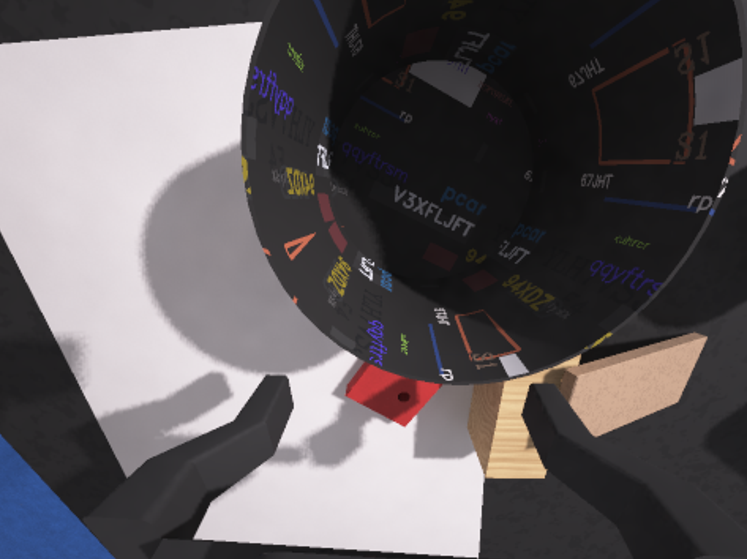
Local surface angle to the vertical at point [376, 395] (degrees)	90
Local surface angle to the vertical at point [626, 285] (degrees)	4
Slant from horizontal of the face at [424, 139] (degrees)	0
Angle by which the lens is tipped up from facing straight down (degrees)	17
